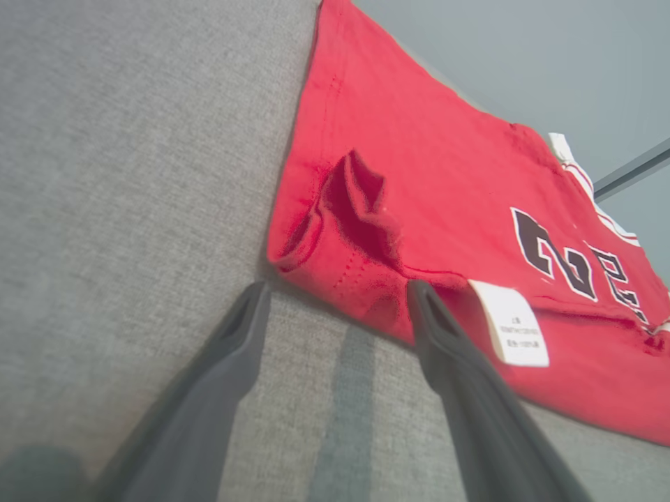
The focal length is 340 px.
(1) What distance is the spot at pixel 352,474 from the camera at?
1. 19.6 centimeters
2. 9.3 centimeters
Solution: 2. 9.3 centimeters
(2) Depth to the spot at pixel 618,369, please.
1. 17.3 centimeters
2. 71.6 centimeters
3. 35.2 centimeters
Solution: 1. 17.3 centimeters
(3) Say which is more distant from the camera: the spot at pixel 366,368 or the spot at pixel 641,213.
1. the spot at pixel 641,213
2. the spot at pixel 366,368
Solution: 1. the spot at pixel 641,213
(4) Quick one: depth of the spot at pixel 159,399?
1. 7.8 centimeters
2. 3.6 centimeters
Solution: 1. 7.8 centimeters
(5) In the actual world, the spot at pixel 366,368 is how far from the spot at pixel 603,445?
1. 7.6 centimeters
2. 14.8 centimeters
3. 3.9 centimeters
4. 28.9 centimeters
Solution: 2. 14.8 centimeters
